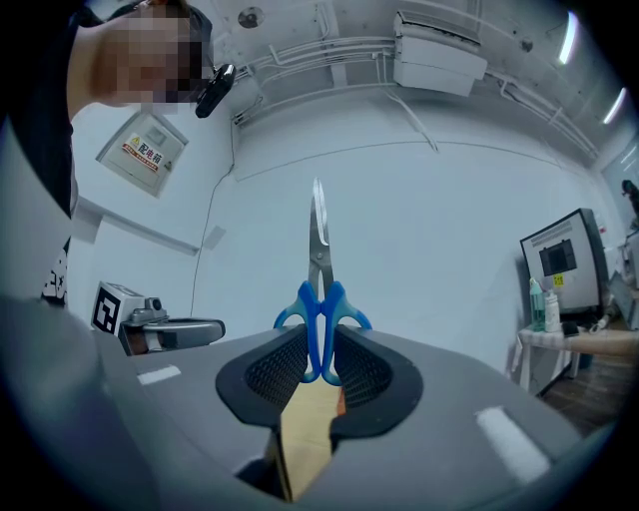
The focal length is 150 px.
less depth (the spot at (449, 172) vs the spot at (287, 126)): the spot at (449, 172)
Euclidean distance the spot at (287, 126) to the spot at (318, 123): 0.33 m
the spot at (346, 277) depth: 0.75 m
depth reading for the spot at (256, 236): 0.95 m
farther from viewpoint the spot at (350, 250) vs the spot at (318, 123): the spot at (318, 123)
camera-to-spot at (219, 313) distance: 0.85 m
